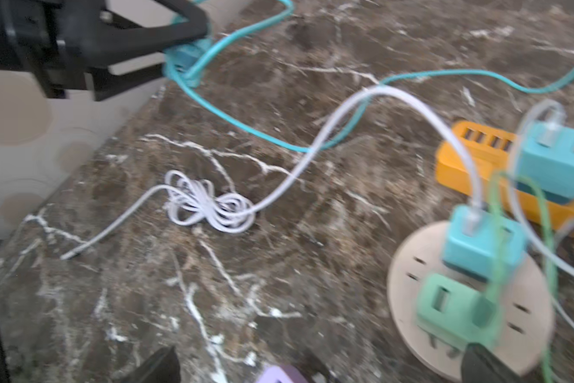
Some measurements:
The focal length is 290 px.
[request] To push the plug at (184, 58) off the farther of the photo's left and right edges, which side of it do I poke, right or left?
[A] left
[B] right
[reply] [A] left
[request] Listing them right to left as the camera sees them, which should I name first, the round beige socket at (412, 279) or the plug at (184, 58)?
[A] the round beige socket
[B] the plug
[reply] [A] the round beige socket
